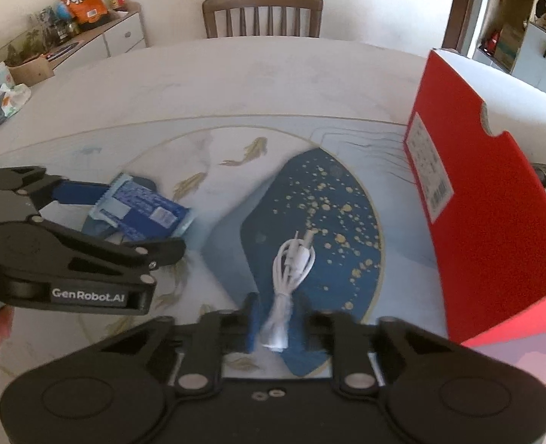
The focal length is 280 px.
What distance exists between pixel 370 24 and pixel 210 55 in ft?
2.831

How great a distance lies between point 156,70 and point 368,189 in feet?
1.255

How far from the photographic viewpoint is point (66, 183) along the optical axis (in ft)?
0.550

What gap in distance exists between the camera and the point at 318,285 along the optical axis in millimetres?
175

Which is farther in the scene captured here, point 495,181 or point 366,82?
point 366,82

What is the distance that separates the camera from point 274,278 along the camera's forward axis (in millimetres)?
173

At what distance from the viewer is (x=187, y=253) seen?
191mm

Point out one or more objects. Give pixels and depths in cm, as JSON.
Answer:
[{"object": "red box", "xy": [493, 202], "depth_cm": 11.9}]

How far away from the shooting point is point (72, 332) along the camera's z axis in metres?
0.152

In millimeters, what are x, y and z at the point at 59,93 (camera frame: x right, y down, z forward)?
(-425, -261, 399)

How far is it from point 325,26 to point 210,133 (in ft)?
3.241

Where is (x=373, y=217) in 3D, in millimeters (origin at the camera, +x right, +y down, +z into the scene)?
(76, -4, 206)

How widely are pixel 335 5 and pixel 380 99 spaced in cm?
87.2

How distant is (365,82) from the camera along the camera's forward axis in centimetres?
34.0

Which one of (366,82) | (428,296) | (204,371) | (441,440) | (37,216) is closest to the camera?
(441,440)

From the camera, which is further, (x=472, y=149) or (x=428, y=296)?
(x=428, y=296)

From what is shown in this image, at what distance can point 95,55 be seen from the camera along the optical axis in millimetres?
648

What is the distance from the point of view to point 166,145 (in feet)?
0.862
